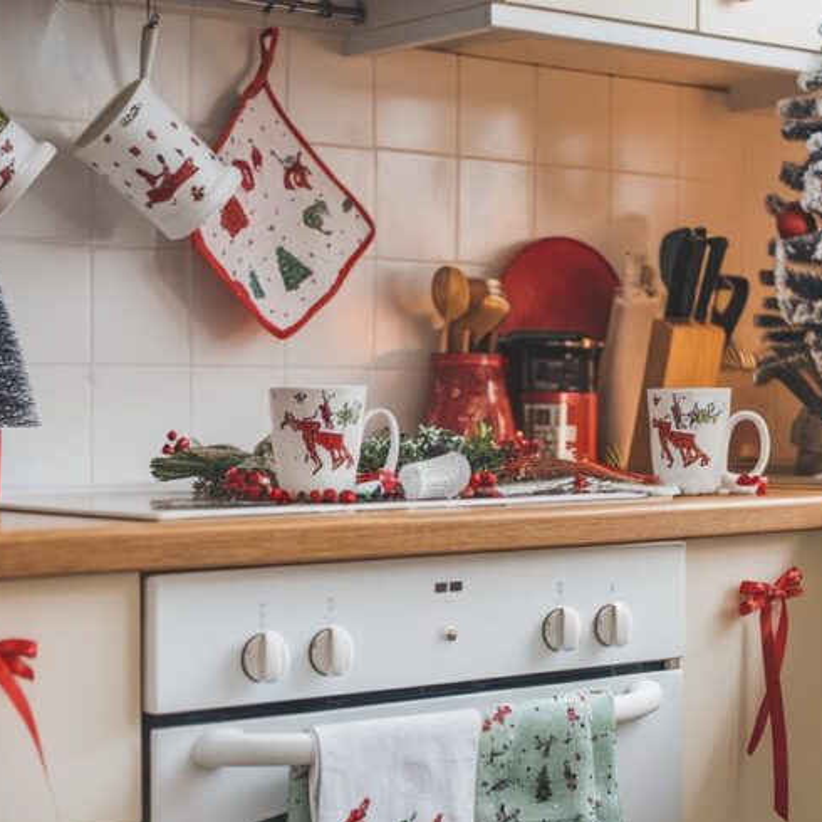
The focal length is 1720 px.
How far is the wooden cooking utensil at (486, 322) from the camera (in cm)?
204.3
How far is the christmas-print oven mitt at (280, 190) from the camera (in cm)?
193.6
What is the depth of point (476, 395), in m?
2.00
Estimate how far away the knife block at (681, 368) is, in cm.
207.2
